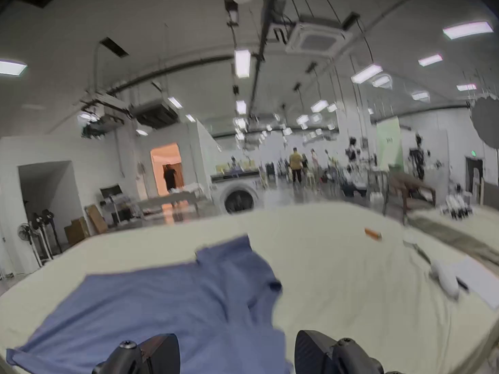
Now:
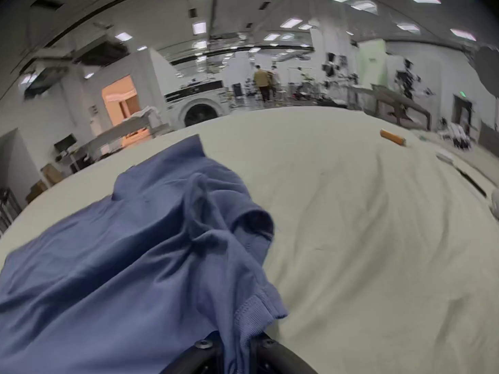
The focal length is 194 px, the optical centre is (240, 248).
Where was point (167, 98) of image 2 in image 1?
[212, 179]
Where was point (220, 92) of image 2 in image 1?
[256, 180]
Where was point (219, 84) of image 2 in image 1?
[256, 172]
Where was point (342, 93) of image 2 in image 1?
[363, 176]
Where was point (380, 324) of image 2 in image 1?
[317, 318]
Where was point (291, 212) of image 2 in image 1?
[291, 282]
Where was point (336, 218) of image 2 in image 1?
[310, 285]
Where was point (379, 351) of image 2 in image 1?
[315, 325]
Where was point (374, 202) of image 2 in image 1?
[332, 279]
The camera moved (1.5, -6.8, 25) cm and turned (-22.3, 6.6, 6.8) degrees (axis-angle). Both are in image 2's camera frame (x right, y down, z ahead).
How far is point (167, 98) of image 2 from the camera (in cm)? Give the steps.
Same point in image 1: (212, 179)
Lens distortion: too large to triangulate
Estimated depth ≈ 141.1 cm
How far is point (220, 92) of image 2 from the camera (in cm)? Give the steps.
Same point in image 1: (256, 180)
Lens distortion: too large to triangulate
Estimated depth ≈ 146.8 cm
